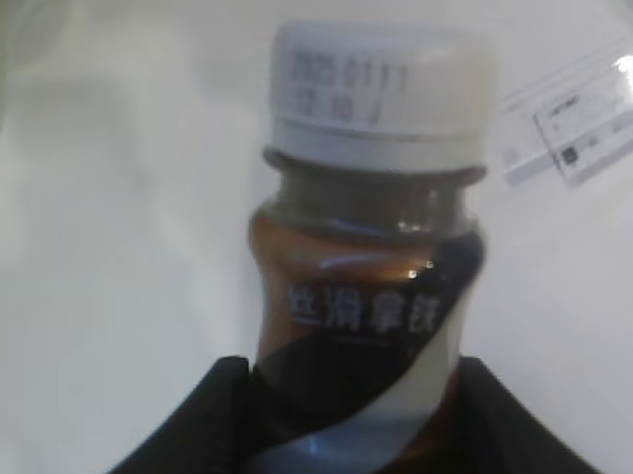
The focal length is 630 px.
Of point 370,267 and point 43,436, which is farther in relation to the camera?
point 43,436

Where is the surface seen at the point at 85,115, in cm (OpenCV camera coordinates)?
(-8.0, -4.2, 22.4)

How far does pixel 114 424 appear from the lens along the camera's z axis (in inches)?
9.20

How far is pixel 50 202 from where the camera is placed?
8.90 inches

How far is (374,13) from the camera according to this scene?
0.742 feet

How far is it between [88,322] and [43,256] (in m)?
0.028

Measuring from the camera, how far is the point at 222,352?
0.768 ft

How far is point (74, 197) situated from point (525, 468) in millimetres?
189

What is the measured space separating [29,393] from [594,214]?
217mm

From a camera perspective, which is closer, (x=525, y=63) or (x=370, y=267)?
(x=370, y=267)

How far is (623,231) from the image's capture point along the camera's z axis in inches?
9.40

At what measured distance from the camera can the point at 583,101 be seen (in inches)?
9.18

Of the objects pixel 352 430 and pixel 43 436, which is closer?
pixel 352 430

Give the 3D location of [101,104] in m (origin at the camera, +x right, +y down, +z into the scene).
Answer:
(-0.075, -0.046, 0.224)

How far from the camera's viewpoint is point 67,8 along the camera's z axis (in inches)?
8.68

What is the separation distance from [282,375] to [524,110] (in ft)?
0.585

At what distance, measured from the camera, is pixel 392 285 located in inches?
3.24

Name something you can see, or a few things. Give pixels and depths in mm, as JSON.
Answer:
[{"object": "ruler", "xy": [594, 119], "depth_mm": 234}, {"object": "coffee", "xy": [369, 299], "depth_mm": 82}]
